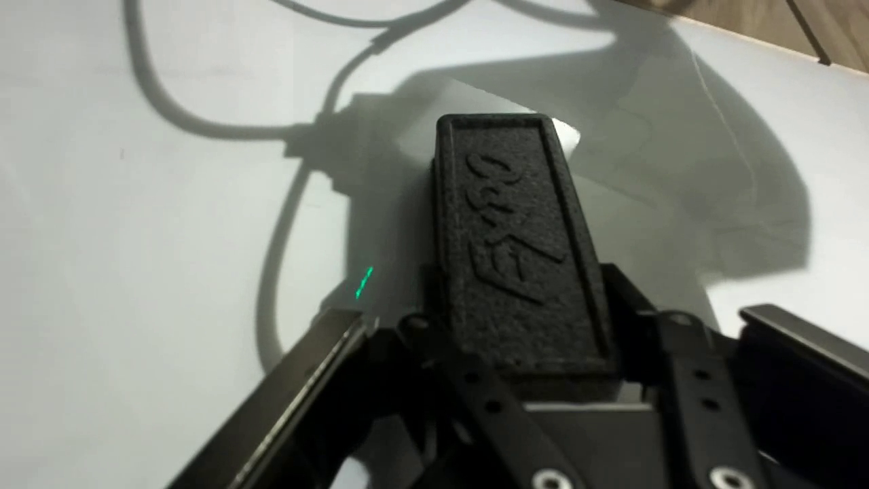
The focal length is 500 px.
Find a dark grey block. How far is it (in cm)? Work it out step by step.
Location: (516, 197)
Edges: (441, 269), (591, 239)
Apparent size = √((591 − 441)² + (269 − 239)²) = 153 px
Real size ≈ 4.9 cm
Depth = focal length × real size ÷ apparent size = 500 × 4.9 ÷ 153 = 16.0 cm
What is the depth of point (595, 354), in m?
0.135
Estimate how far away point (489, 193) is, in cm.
17.4
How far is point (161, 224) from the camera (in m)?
0.178
